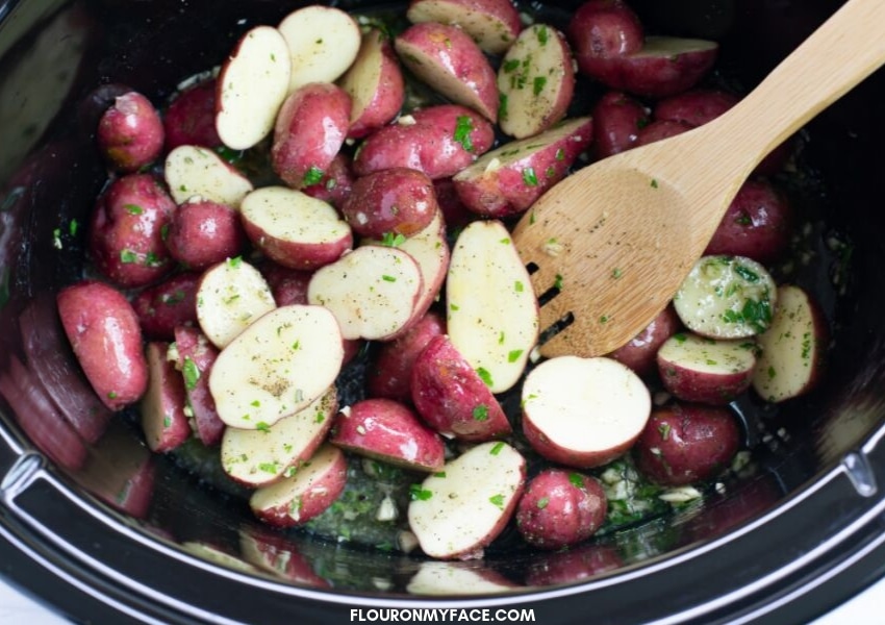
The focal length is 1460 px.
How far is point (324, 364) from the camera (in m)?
0.52
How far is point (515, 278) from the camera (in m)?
0.54
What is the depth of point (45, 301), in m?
0.53
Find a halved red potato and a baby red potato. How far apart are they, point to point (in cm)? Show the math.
Halved red potato: pixel (485, 294), depth ≈ 53.6 cm
Baby red potato: pixel (427, 142), depth ≈ 54.5 cm
Gap across the image ≈ 6.1 cm
Depth gap = 54.5 - 53.6 = 0.9 cm
Straight-line distance = √(gap across the image² + depth gap²) = √(6.1² + 0.9²) = 6.2 cm
